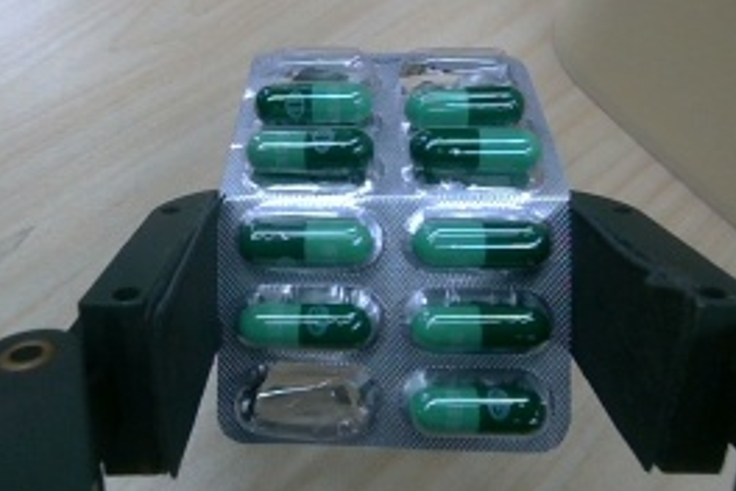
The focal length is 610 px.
Operator: Looking at this photo, what's the depth of the small silvery blister pack? Use mm.
Robot: 93 millimetres.
Operator: Across, is the small silvery blister pack bigger than 20 millimetres? Write 1 for yes and 0 for no.
Robot: 1
